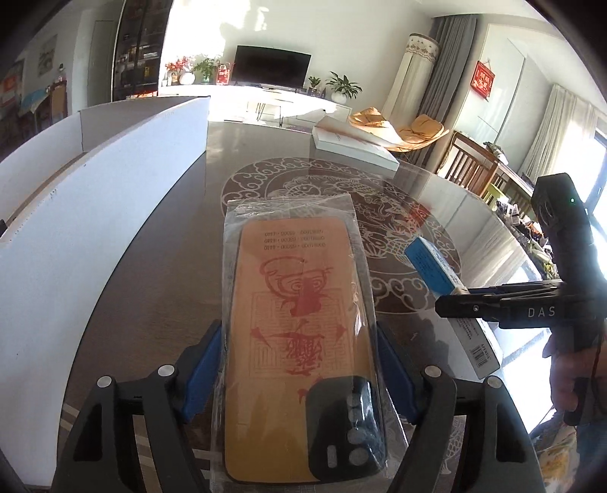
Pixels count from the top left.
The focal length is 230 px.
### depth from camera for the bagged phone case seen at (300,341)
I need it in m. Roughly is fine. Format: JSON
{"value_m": 0.10}

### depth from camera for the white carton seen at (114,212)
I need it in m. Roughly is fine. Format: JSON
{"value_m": 0.13}

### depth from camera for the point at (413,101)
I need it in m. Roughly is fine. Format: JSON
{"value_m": 2.05}

